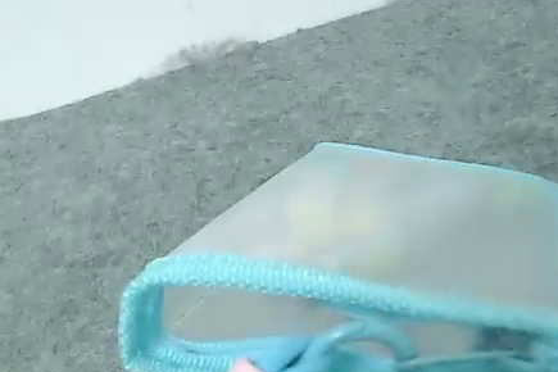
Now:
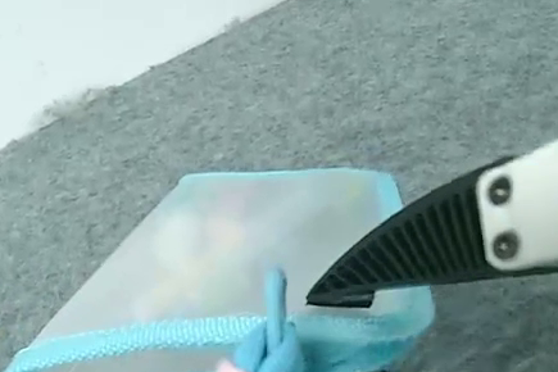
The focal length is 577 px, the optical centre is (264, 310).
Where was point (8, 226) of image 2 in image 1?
[117, 164]
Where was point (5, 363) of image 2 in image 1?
[88, 305]
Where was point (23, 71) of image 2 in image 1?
[164, 9]
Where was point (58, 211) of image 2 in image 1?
[172, 159]
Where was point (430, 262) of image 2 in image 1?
moved
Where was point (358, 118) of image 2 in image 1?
[527, 121]
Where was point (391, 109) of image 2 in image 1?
out of view
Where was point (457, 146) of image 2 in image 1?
out of view
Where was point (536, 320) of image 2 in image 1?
out of view
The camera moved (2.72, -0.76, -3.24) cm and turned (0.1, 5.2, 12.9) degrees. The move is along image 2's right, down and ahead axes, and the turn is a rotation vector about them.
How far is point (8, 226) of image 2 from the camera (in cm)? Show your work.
Same point in image 1: (117, 164)
Lens distortion: small
Without the rotation = (117, 164) rotated by (-0.1, -5.2, -12.9) degrees = (30, 204)
Disparity in x = 30 - 8 = 22 px
Pixels from centre = 30 - 264 = -234 px
Depth = (focal length * move right - pixels from centre * move ahead) / disparity = (577 * 2.72 - (-234) * (-3.24)) / 22 = (1569.44 - 758.16) / 22 = 811.28 / 22 = 36.9 cm
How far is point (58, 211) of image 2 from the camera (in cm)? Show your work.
Same point in image 1: (172, 159)
Lens distortion: small
Without the rotation = (172, 159) rotated by (-0.1, -5.2, -12.9) degrees = (86, 188)
Disparity in x = 86 - 58 = 28 px
Pixels from centre = 86 - 264 = -178 px
Depth = (focal length * move right - pixels from centre * move ahead) / disparity = (577 * 2.72 - (-178) * (-3.24)) / 28 = (1569.44 - 576.72) / 28 = 992.72 / 28 = 35.5 cm
